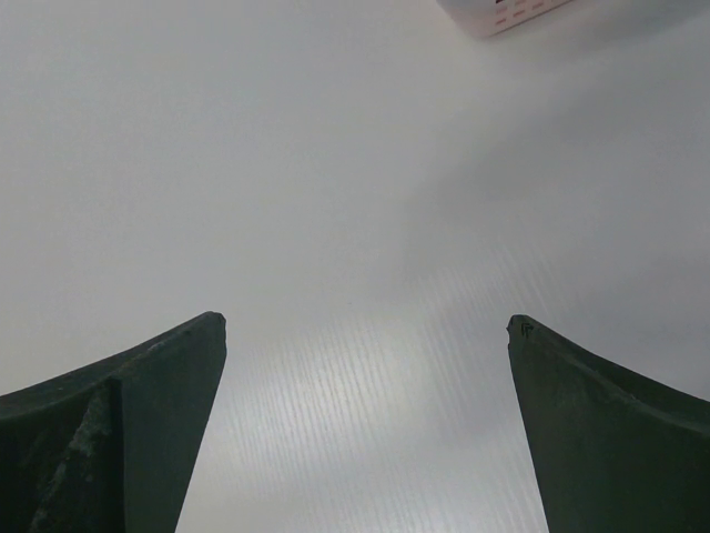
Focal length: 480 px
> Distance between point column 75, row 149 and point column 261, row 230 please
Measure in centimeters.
18.4
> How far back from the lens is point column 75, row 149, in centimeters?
38.4
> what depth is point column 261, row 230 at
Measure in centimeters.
31.5
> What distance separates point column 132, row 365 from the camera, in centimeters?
10.0
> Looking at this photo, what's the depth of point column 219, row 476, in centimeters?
29.7
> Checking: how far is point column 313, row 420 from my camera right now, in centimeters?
28.2
